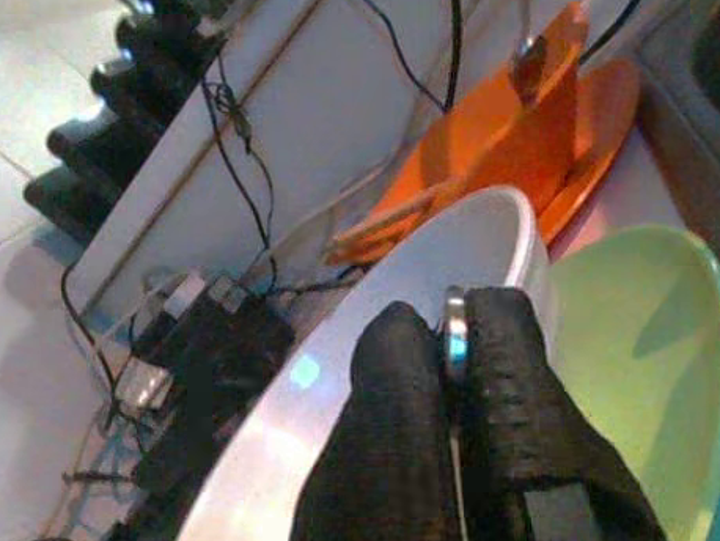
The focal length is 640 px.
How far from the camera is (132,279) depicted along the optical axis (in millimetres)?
782

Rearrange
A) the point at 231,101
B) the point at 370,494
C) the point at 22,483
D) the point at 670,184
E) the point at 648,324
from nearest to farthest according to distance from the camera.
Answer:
the point at 370,494, the point at 648,324, the point at 670,184, the point at 231,101, the point at 22,483

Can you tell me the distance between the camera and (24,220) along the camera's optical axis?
2.813 ft

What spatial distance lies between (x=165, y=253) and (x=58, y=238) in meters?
0.22

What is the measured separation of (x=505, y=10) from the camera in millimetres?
525

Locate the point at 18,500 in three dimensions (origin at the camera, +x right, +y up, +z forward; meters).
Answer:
(-0.343, -0.232, 0.638)

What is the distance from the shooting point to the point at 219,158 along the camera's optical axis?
25.53 inches

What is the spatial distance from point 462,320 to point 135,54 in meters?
0.68

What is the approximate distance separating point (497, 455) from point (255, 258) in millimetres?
669

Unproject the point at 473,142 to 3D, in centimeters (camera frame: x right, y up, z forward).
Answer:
(8.2, 9.3, 45.3)

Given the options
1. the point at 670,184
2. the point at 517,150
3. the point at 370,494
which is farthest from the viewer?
the point at 517,150

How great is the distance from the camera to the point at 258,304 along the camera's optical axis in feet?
2.27

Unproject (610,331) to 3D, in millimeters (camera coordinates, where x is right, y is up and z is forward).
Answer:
(84, -20, 206)

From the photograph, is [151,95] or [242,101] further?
[151,95]

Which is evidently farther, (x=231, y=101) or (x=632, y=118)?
(x=231, y=101)

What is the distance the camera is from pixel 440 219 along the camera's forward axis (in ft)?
0.79

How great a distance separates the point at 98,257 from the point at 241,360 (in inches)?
10.00

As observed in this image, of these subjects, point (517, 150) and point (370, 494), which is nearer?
point (370, 494)

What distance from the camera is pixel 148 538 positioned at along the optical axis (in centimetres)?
48.0

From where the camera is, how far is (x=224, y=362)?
2.085ft

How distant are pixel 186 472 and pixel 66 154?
0.44 metres

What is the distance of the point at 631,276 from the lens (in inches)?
8.49

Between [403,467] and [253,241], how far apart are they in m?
0.66
